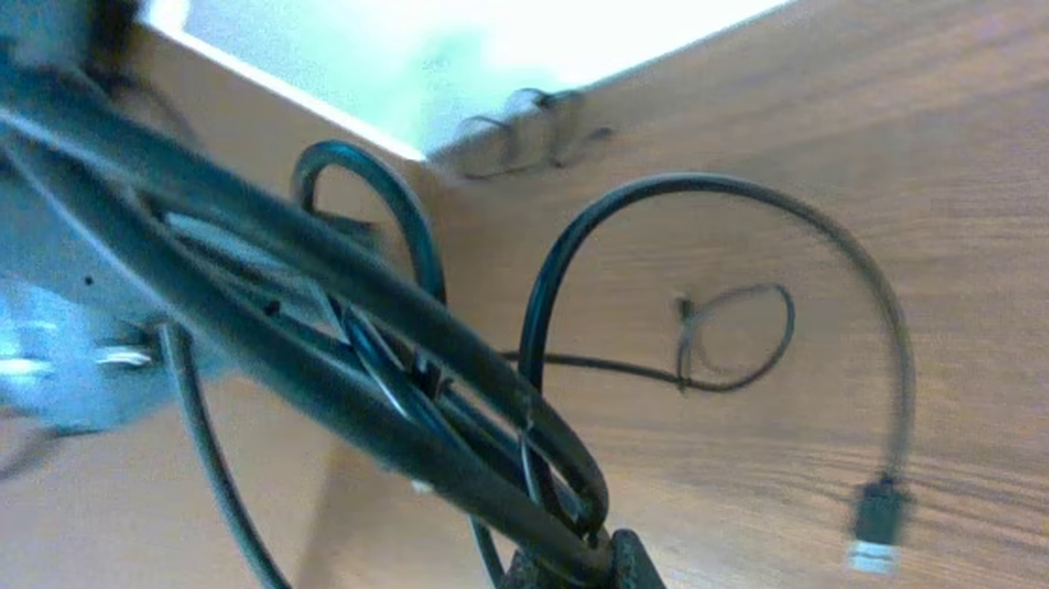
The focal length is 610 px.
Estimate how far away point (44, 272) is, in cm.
15.7
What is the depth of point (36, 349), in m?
0.164
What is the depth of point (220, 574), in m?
0.816
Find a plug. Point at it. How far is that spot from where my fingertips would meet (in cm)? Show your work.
Where the fingertips would meet: pixel (594, 560), depth: about 9.5 cm
Plug: pixel (882, 507), depth: about 35.4 cm
Forward = object depth - fingertip depth = 35.4 - 9.5 = 25.9 cm
Right of the fingertips: about 16.8 cm
Down from the fingertips: about 6.5 cm
Distance = sqrt(forward^2 + right^2 + down^2) = sqrt(25.9^2 + 16.8^2 + 6.5^2) = 31.5 cm
